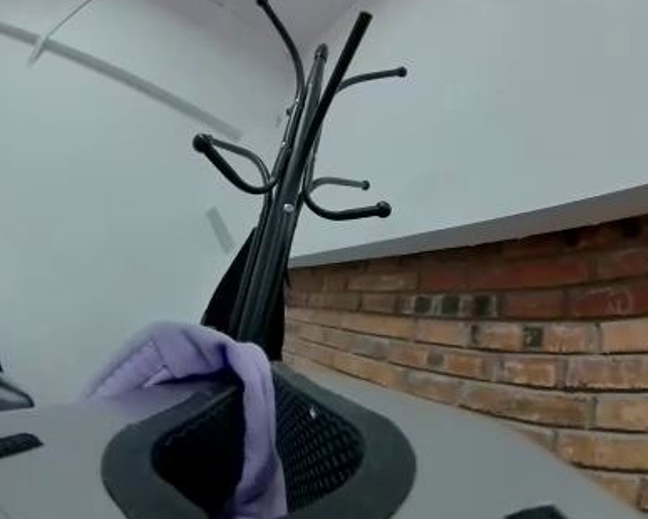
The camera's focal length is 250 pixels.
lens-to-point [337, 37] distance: 1.21 metres
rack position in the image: [295, 178]
